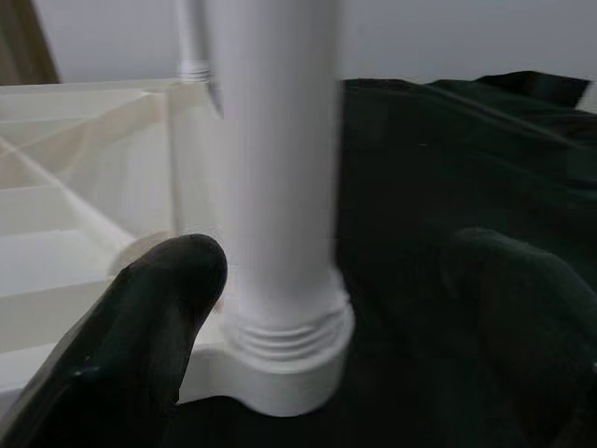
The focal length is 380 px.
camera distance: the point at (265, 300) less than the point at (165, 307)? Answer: nope
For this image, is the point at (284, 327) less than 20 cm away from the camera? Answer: yep
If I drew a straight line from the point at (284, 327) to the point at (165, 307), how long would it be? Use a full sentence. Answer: The Euclidean distance from the point at (284, 327) to the point at (165, 307) measures 6.3 cm.
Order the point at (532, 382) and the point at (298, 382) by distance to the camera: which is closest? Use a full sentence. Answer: Of the point at (532, 382) and the point at (298, 382), nearest the camera position is the point at (532, 382).
